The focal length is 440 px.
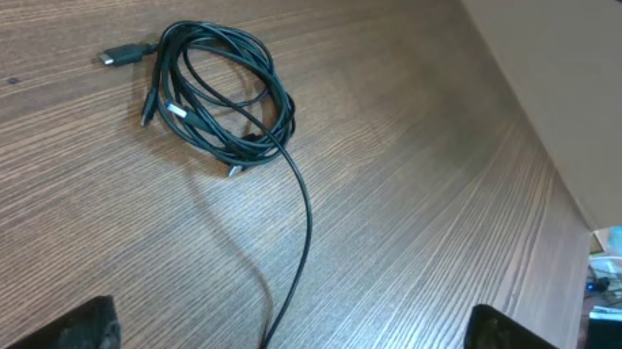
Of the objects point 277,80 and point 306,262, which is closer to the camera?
point 306,262

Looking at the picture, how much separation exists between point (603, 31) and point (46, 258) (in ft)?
2.737

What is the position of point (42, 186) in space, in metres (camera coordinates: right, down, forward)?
(-0.147, 0.007, 0.236)

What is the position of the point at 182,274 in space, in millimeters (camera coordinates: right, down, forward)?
(-81, 63, 275)

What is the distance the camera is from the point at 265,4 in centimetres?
42.2

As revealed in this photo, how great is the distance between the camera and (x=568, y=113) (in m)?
0.799

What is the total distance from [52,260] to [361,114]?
0.326 metres

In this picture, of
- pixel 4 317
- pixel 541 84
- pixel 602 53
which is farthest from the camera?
pixel 541 84

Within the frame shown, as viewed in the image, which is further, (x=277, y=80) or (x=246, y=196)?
(x=277, y=80)

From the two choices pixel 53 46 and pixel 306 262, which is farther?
pixel 306 262

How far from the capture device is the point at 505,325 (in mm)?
82

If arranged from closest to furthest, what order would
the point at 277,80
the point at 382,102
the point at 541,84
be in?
the point at 277,80 < the point at 382,102 < the point at 541,84

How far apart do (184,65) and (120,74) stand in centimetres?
5.2

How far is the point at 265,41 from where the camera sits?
40.3 centimetres

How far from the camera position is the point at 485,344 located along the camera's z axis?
89mm

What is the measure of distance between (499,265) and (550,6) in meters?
0.468

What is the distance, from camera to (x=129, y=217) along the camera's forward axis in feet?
0.864

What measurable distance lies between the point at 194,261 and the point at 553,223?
2.167 ft

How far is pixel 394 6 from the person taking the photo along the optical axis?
0.614m

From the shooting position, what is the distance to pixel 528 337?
3.05 inches

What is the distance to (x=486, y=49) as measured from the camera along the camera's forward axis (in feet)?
2.664

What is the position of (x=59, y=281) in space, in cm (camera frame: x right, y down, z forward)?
(-13.2, 5.6, 22.7)

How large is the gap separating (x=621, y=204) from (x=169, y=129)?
84.7 centimetres
